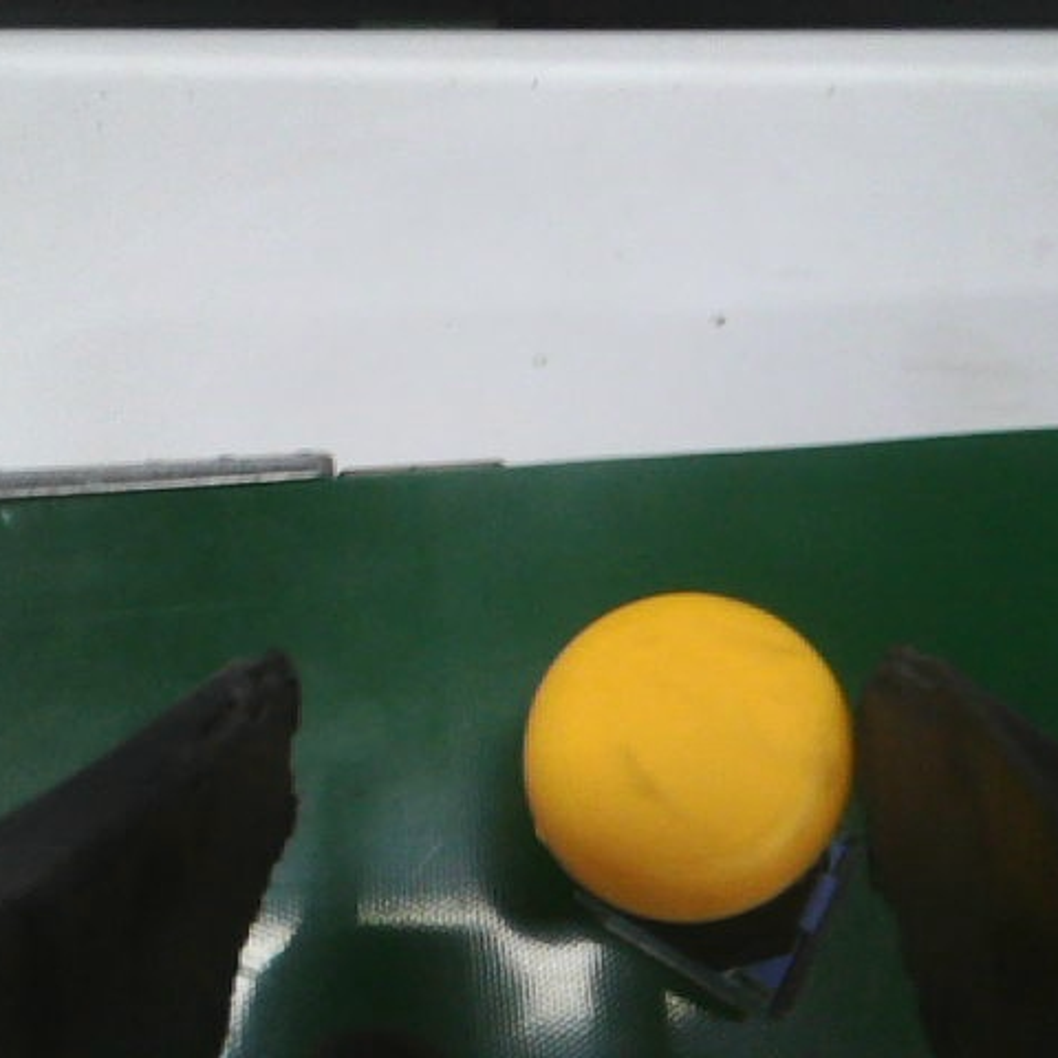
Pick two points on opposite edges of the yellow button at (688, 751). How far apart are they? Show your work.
True span ≈ 4.0 cm
Edges: (688, 594), (688, 920)
Apparent span = 920 − 594 = 326 px
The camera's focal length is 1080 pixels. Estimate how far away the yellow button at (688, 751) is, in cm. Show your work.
Depth = focal length × true span ÷ apparent span = 1080 × 4.0 ÷ 326 = 13.3 cm
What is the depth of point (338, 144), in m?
0.325
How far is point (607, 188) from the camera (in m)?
0.330
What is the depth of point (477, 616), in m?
0.203
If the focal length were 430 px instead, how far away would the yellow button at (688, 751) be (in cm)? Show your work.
Depth = focal length × true span ÷ apparent span = 430 × 4.0 ÷ 326 = 5.3 cm
